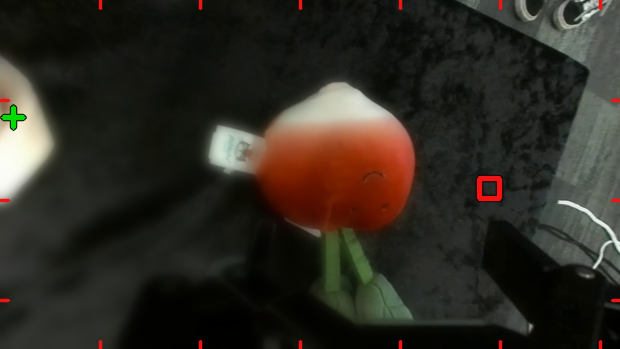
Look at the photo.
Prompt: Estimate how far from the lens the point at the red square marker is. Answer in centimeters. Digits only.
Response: 28

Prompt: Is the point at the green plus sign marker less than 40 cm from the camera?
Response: yes

